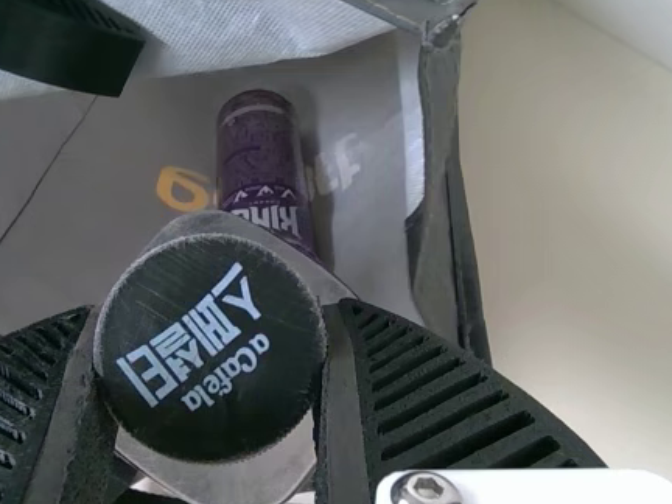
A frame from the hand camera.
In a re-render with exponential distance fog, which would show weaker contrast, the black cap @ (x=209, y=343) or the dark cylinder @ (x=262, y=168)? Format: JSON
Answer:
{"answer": "the dark cylinder"}
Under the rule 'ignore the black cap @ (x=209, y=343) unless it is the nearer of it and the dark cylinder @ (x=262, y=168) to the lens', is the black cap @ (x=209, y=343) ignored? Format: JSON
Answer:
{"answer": "no"}
